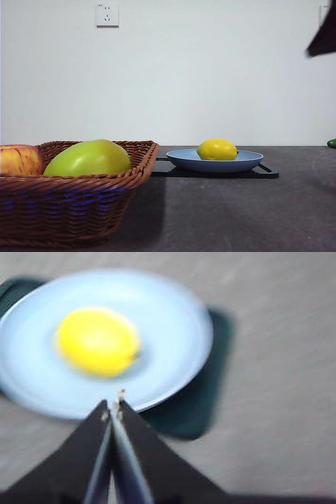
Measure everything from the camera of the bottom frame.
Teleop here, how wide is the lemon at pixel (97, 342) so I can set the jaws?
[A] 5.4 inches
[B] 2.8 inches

B

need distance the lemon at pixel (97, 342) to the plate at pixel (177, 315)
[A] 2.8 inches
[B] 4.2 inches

B

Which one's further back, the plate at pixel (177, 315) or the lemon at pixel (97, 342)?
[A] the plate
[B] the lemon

A

